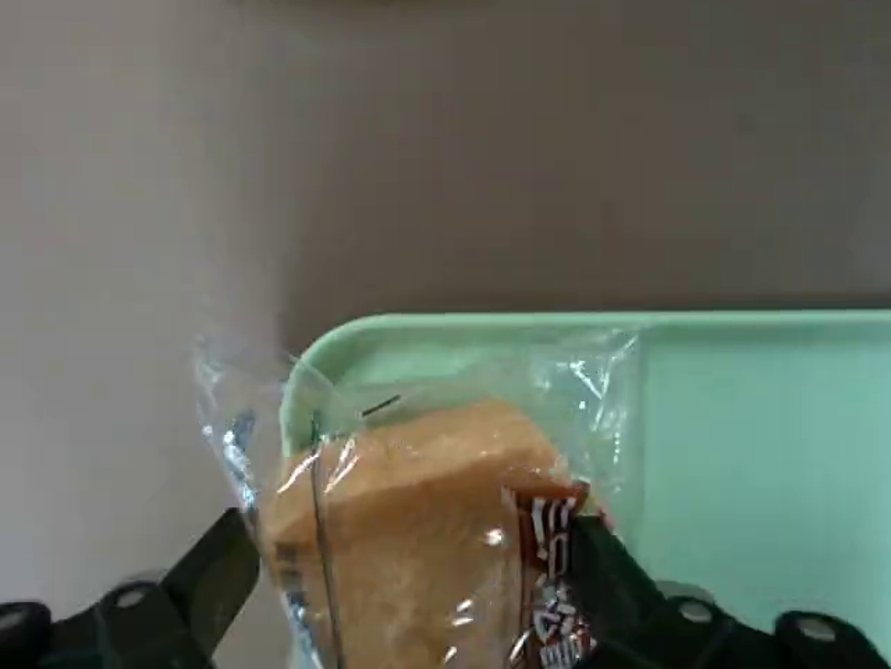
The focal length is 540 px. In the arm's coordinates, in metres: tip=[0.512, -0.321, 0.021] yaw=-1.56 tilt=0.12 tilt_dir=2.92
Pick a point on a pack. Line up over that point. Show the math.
Pack: pixel (418, 528)
Going straight down, the gripper lands at: (419, 517)
Gap right in the image ≈ 0.002 m
Gap up in the image ≈ 0.013 m (measured parallel to the ground, though from here the point appears below the landing spot)
Image right, in the arm's axes = (cos(yaw), sin(yaw)) = (cos(-1.56), sin(-1.56)) = (0.011, -1.000)
Image up, in the arm's axes = (-sin(yaw), cos(yaw)) = (1.000, 0.011)
Move = gap right × image right + gap up × image up = 0.002 × (0.011, -1.000) + 0.013 × (1.000, 0.011) = (0.013, -0.002) m
New position = tip + move = (0.512, -0.321) + (0.013, -0.002) = (0.525, -0.323) m
Length of the move = √(0.013² + (-0.002)²) = 0.013 m
Lined up before the move (within 0.02 m)? 0.013 < 0.02, so yes
